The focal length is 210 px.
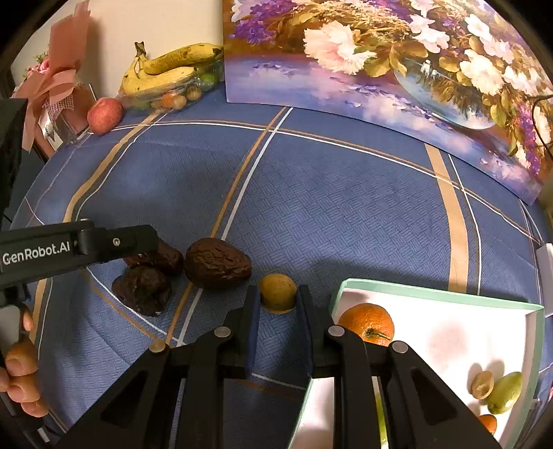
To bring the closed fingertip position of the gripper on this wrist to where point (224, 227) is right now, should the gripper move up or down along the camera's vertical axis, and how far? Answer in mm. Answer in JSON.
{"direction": "up", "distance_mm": 44}

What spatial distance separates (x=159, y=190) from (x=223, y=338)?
6.69 inches

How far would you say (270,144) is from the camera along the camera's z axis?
0.20 m

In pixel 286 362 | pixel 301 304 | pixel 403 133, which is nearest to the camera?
pixel 301 304

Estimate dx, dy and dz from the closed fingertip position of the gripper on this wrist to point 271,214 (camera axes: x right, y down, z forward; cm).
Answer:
(-0.4, -5.4, 3.6)

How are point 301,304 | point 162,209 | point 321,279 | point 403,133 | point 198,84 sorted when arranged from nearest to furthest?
point 301,304, point 321,279, point 162,209, point 403,133, point 198,84

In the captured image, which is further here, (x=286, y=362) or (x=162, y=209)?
(x=162, y=209)

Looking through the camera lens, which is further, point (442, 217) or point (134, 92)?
point (134, 92)

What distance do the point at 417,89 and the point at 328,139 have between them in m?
0.14

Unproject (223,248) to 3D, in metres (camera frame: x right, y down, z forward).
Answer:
(-0.033, 0.007, 0.132)

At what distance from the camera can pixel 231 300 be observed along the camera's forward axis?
139mm

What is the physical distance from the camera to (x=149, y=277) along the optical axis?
11.9 centimetres

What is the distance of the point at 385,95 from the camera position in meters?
0.19

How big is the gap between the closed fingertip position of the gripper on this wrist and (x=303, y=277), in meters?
0.02

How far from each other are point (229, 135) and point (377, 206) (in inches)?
6.80

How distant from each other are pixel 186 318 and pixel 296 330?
0.252 feet

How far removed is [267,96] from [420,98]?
0.20m

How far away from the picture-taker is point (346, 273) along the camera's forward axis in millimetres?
142

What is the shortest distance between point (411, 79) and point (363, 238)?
21.5 cm

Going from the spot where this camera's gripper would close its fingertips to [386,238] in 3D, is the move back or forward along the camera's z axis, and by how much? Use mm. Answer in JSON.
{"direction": "forward", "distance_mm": 20}

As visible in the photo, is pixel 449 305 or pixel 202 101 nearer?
pixel 449 305

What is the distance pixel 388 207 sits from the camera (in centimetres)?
16.3

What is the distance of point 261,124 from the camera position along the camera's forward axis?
22.5 cm

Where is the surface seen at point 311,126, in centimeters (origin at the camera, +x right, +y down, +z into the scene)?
(4.3, -13.0, 22.2)

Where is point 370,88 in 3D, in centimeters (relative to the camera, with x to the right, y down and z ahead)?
(11.7, -18.3, 19.4)

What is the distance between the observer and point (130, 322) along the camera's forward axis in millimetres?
130

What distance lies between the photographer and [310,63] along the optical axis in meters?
0.19
